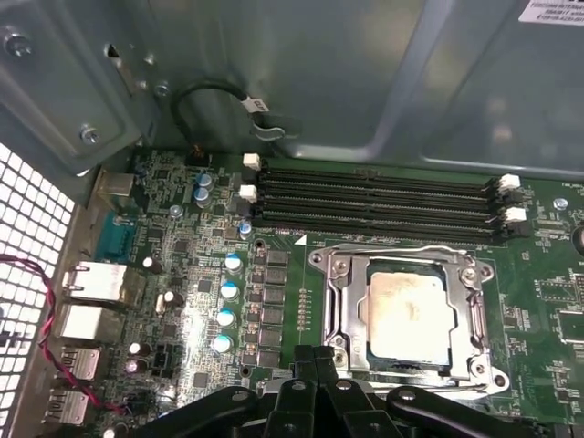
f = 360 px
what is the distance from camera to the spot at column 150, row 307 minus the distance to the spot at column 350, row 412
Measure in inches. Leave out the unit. 3.8
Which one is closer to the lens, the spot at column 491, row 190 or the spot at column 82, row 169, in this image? spot at column 82, row 169
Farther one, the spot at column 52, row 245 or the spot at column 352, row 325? spot at column 352, row 325
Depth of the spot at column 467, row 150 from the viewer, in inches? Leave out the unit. 8.1
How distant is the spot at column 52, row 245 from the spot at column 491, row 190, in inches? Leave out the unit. 8.9
